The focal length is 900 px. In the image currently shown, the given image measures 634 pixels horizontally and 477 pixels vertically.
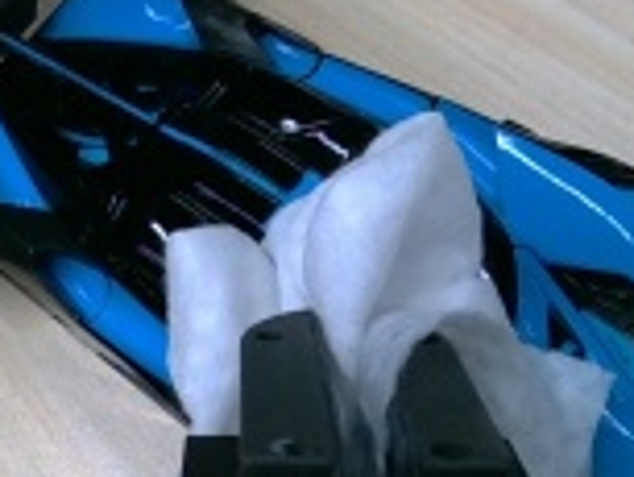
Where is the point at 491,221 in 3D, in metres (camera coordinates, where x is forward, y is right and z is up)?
(0.131, 0.024, 0.002)

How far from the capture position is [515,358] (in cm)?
9.7

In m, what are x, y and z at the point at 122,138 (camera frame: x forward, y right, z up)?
(0.154, -0.033, 0.017)

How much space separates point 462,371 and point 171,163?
78 millimetres

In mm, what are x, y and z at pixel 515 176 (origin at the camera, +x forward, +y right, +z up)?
(130, 27, 8)

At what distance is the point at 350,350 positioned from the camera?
93mm

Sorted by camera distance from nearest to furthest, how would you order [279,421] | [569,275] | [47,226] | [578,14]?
1. [279,421]
2. [569,275]
3. [47,226]
4. [578,14]

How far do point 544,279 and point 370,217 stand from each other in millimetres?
44

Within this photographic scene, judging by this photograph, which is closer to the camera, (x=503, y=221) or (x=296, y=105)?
(x=503, y=221)

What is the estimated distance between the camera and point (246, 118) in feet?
0.497

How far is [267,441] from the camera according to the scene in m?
0.073

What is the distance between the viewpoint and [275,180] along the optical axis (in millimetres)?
139

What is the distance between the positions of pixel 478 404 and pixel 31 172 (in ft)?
0.336

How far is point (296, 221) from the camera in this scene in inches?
4.17

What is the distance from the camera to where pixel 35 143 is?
0.518 feet

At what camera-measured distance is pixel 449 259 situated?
97mm

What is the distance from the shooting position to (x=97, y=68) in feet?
0.533

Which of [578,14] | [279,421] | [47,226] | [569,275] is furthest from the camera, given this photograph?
[578,14]

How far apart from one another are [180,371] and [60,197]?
59 mm

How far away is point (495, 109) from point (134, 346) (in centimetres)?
8.3
